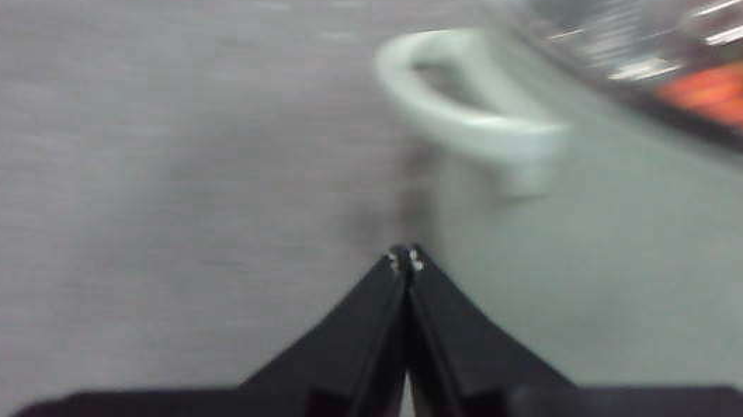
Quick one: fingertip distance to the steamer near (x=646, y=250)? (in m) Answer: 0.080
